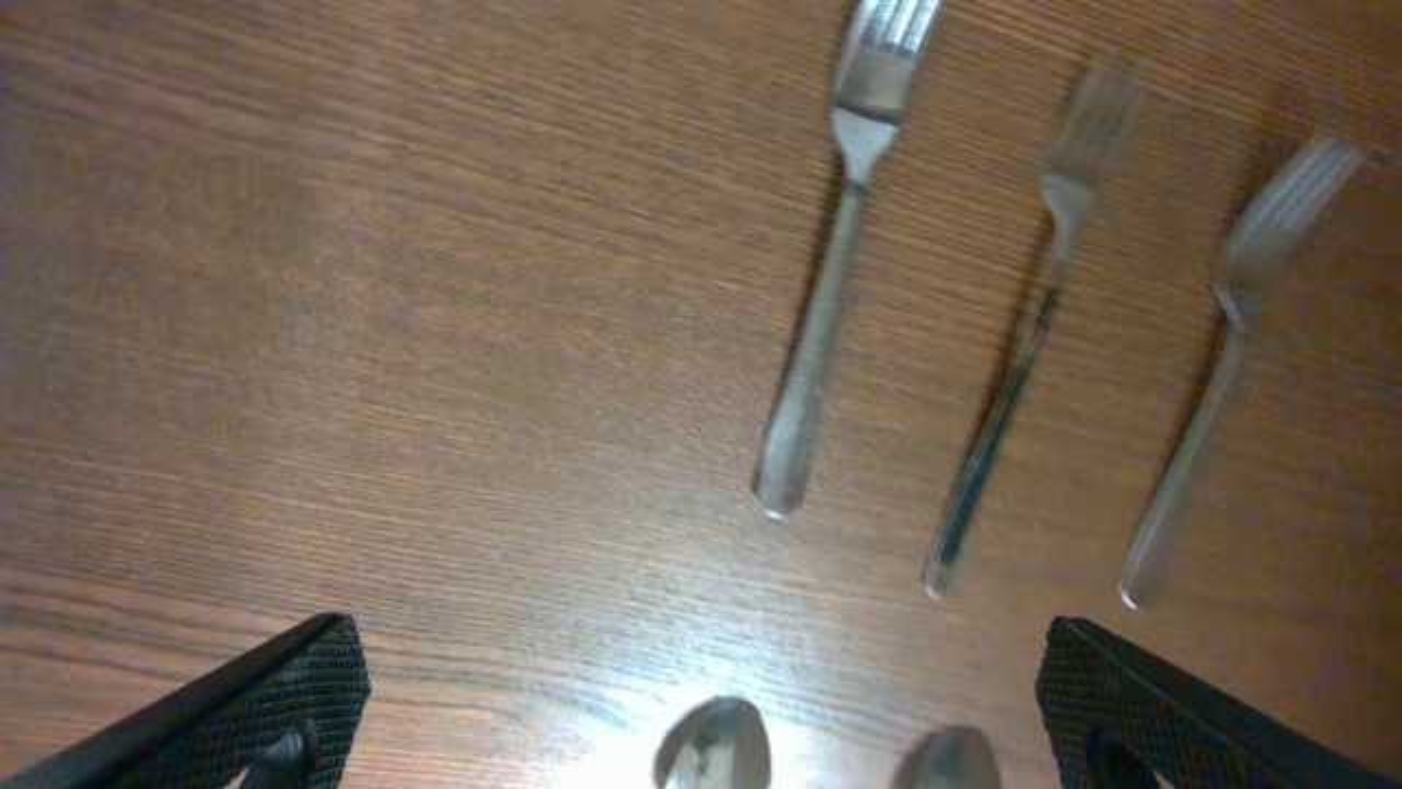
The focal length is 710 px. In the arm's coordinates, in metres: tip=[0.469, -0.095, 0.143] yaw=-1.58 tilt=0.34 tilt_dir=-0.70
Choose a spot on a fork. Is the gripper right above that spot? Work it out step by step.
Fork: pixel (1282, 211)
Going straight down, the gripper lands at: (598, 420)
Gap right in the picture ≈ 0.258 m
Gap up in the picture ≈ 0.075 m
Picture right, in the arm's axes = (cos(yaw), sin(yaw)) = (cos(-1.58), sin(-1.58)) = (-0.009, -1.000)
Picture up, in the arm's axes = (-sin(yaw), cos(yaw)) = (1.000, -0.009)
Move = gap right × picture right + gap up × picture up = 0.258 × (-0.009, -1.000) + 0.075 × (1.000, -0.009) = (0.073, -0.259) m
New position = tip + move = (0.469, -0.095) + (0.073, -0.259) = (0.542, -0.354) m
Distance to move = √(0.073² + (-0.259)²) = 0.269 m
Lined up (within 0.02 m)? 0.269 ≥ 0.02, so no
